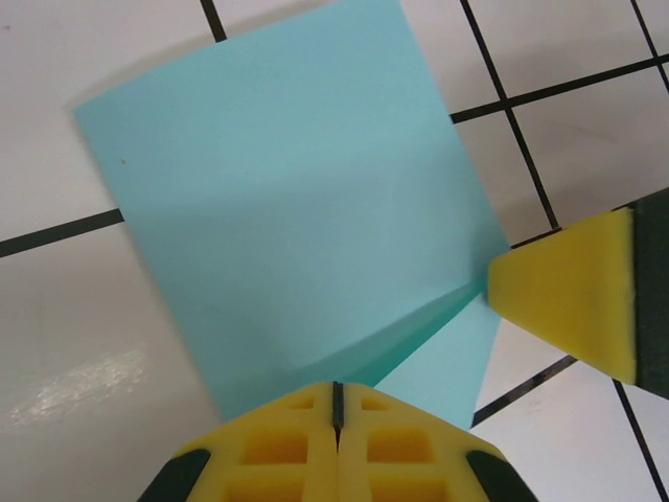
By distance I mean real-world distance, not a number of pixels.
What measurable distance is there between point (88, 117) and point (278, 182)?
0.182 feet

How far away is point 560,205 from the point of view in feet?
0.540

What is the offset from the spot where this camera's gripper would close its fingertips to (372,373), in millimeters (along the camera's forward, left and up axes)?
(33, -11, -3)

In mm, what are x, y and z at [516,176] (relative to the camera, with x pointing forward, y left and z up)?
(159, -71, 30)

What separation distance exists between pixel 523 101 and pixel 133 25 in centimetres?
14.4

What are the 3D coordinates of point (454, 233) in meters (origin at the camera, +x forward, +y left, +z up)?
(0.147, -0.043, 0.007)

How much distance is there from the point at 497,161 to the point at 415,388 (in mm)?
90

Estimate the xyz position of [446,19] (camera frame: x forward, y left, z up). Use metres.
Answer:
(0.160, -0.044, 0.091)

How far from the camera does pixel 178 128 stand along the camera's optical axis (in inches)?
4.73

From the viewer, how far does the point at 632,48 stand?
0.193 meters

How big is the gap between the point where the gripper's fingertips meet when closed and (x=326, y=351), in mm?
31

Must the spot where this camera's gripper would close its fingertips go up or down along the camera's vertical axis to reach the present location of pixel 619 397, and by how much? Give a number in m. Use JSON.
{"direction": "down", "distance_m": 0.022}

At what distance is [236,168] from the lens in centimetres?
12.3

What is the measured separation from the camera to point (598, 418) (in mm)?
155

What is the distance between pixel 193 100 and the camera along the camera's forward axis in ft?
0.401

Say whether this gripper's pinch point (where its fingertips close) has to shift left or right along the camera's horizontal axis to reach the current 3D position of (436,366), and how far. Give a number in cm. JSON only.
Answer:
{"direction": "right", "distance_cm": 3.2}

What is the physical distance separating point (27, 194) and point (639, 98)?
0.796 ft

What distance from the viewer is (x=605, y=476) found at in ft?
0.500

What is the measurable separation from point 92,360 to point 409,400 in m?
0.091

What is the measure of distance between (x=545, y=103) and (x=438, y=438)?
0.155 metres

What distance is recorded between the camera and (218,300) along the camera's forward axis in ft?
0.385

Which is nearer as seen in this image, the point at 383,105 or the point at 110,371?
the point at 110,371

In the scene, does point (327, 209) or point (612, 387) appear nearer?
point (327, 209)

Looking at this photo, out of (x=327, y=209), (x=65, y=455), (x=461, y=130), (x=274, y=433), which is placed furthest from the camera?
(x=461, y=130)

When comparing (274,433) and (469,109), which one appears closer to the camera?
(274,433)

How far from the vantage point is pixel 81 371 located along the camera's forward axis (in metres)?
0.105

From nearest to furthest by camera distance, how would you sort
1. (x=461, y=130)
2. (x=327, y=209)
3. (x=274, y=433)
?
1. (x=274, y=433)
2. (x=327, y=209)
3. (x=461, y=130)
